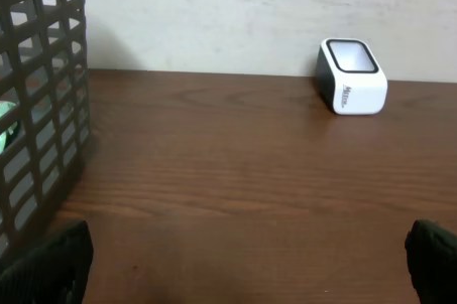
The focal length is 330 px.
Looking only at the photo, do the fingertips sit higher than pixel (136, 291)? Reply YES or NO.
YES.
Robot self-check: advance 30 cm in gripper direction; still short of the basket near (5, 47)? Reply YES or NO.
NO.
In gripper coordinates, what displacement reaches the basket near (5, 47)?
14.1 cm to the left; 2.8 cm up; 12.0 cm forward.
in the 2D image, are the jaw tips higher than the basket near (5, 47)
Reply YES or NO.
NO.
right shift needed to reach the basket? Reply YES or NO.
NO.
